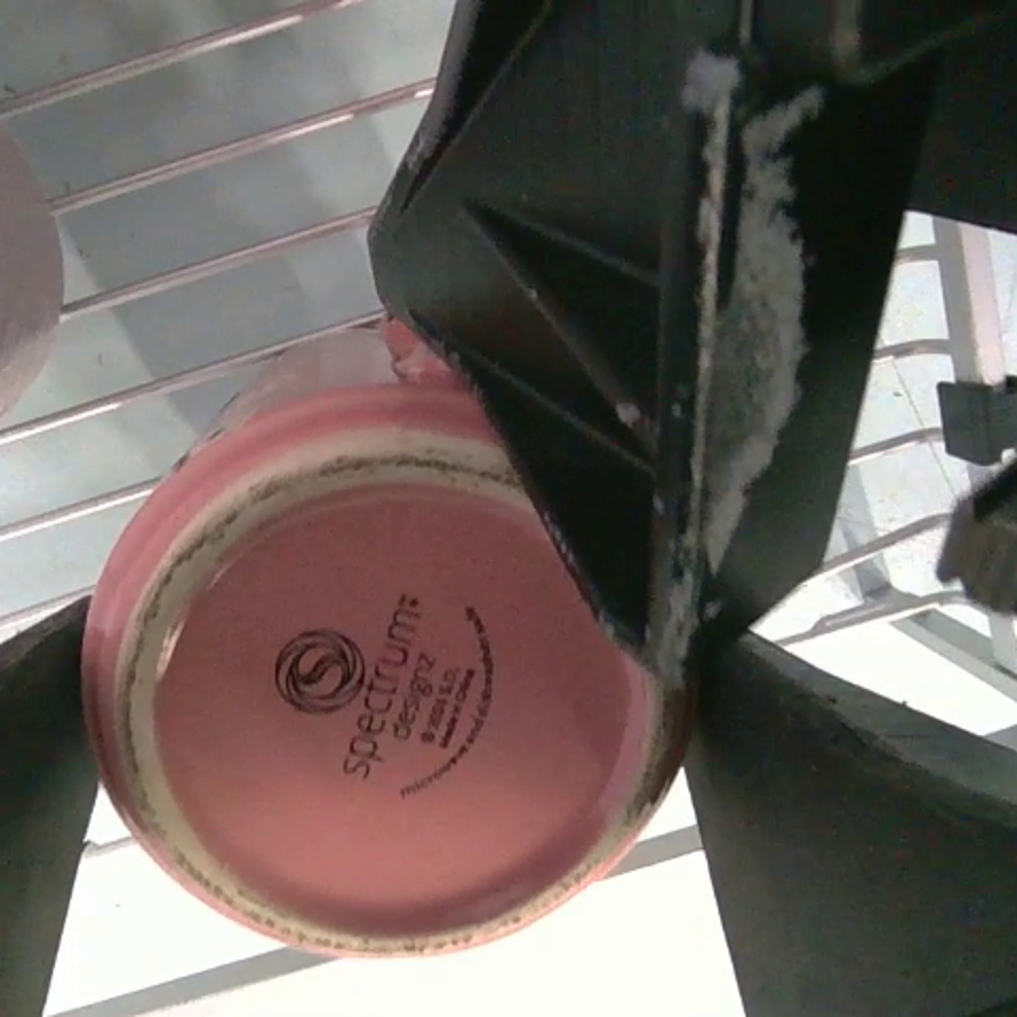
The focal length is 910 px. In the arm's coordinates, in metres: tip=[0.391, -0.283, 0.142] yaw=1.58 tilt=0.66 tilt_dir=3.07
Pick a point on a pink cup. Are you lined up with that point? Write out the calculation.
Pink cup: at (384, 732)
Where the gripper would land if lowered straight down: (395, 620)
Offset right in the image ≈ -0.003 m
Offset up in the image ≈ -0.002 m
Image right, in the arm's axes = (cos(yaw), sin(yaw)) = (cos(1.58), sin(1.58)) = (-0.009, 1.000)
Image up, in the arm's axes = (-sin(yaw), cos(yaw)) = (-1.000, -0.009)
Move = offset right × image right + offset up × image up = -0.003 × (-0.009, 1.000) + (-0.002) × (-1.000, -0.009) = (0.002, -0.003) m
Target = tip + move = (0.391, -0.283) + (0.002, -0.003) = (0.393, -0.286) m
Length of the move = √(0.002² + (-0.003)²) = 0.004 m
Lined up (within 0.02 m)? 0.004 < 0.02, so yes
